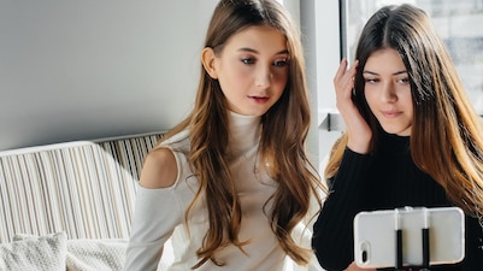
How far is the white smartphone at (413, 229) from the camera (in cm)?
118.5
